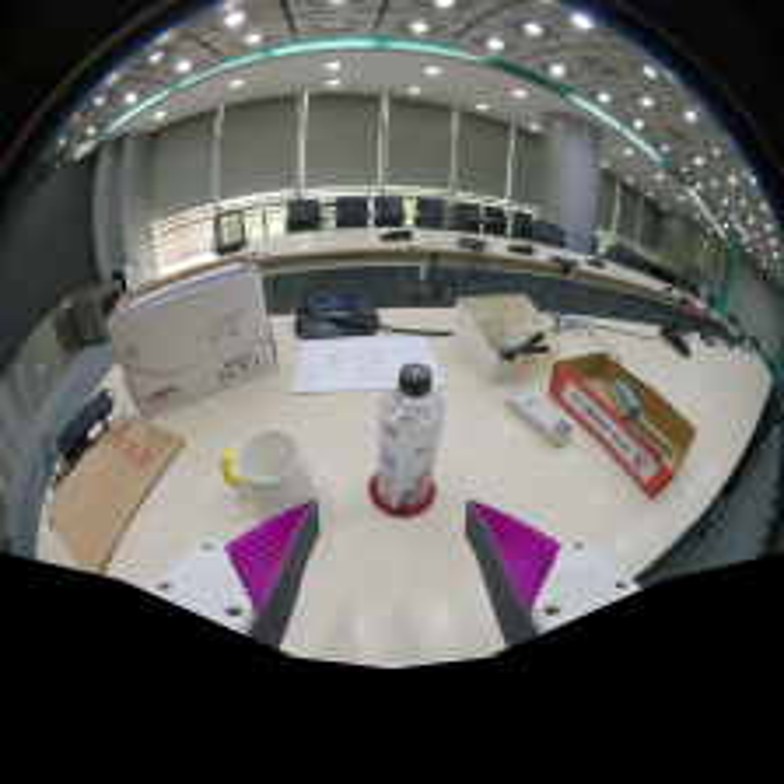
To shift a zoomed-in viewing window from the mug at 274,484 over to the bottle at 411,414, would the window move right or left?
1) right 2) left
1)
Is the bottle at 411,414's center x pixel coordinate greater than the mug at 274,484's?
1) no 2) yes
2)
